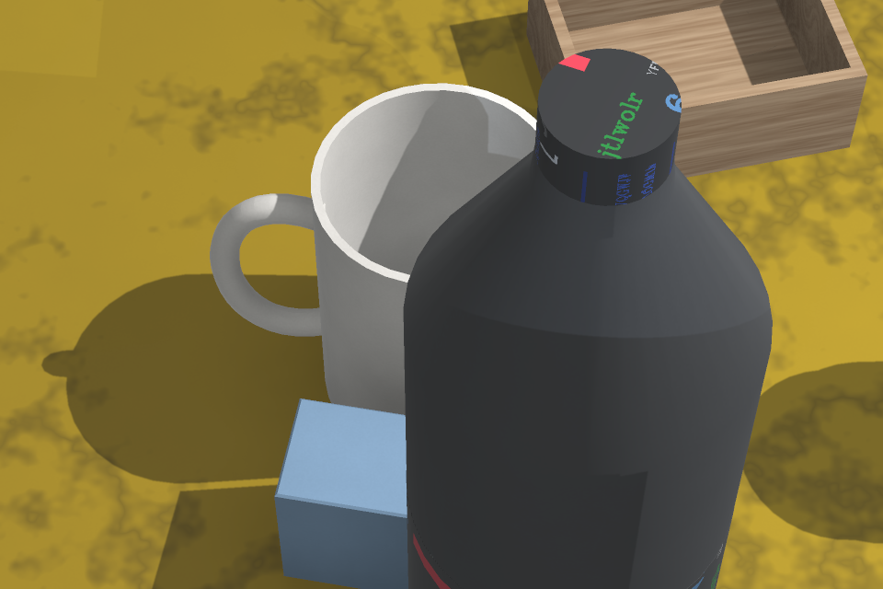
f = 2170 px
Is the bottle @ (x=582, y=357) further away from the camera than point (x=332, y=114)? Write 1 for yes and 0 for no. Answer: 0
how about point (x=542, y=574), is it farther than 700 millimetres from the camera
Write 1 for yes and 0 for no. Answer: 0
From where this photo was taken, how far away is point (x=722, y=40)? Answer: 871 millimetres
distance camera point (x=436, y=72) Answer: 865 millimetres
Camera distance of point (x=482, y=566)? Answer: 544 millimetres
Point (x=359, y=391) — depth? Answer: 739 millimetres
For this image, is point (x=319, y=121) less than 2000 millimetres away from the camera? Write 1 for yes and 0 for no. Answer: 1
